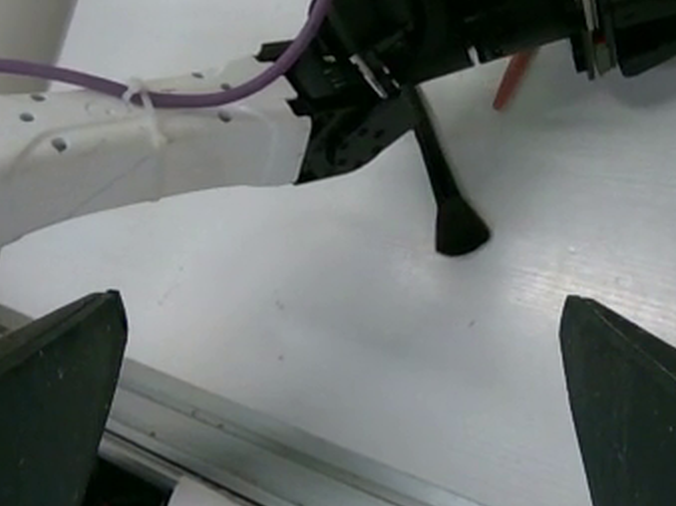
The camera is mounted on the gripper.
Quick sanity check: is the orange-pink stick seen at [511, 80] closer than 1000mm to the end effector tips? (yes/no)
Yes.

